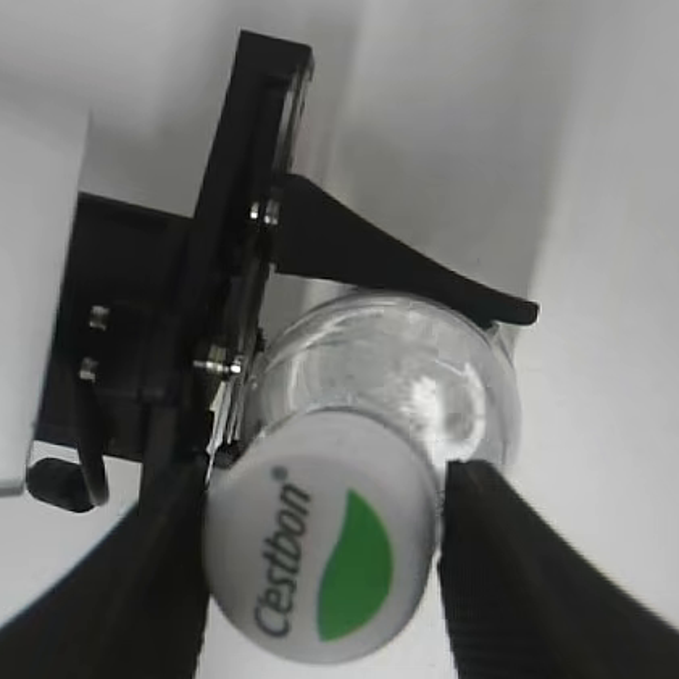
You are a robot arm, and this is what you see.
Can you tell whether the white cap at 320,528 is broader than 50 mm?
No.

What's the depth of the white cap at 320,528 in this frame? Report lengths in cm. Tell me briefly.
The white cap at 320,528 is at a depth of 10.0 cm.

